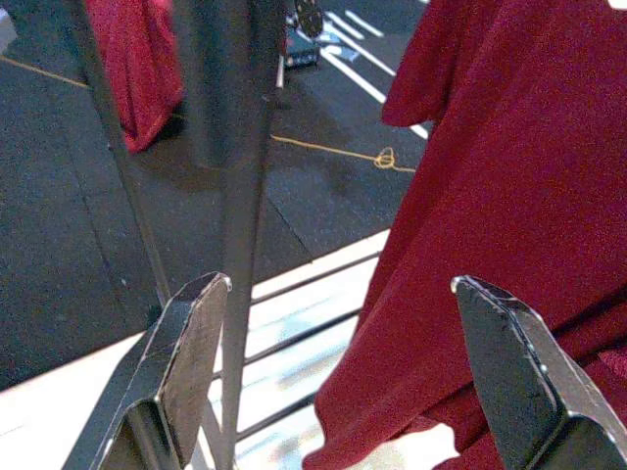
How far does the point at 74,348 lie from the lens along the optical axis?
79.1 cm

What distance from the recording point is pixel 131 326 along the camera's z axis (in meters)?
0.833

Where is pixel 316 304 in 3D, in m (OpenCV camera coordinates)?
(0.001, 0.167, 0.919)

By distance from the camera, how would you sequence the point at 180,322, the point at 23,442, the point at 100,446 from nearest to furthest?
the point at 100,446
the point at 180,322
the point at 23,442

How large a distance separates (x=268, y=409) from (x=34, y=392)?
0.436m

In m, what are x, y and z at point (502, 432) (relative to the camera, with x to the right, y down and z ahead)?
(0.039, 0.042, 0.082)

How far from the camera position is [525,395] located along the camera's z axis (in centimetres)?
7.5

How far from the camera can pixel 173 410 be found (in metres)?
0.072

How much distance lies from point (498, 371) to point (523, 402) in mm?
10

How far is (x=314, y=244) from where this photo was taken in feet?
3.382

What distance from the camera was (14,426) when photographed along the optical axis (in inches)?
27.28

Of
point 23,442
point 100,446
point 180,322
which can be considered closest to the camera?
point 100,446

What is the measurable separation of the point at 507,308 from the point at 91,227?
108.6 centimetres

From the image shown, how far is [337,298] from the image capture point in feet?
3.067

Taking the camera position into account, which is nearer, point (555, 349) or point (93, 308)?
point (555, 349)

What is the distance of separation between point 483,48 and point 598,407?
10.65 inches

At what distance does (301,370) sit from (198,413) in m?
0.774

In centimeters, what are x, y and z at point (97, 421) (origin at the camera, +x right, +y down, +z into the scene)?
(-3.6, 3.1, 6.4)

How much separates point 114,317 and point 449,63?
32.09 inches

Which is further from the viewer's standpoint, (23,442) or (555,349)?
(23,442)

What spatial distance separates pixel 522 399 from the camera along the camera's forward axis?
2.97 inches

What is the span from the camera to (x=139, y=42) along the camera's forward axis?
1.068m
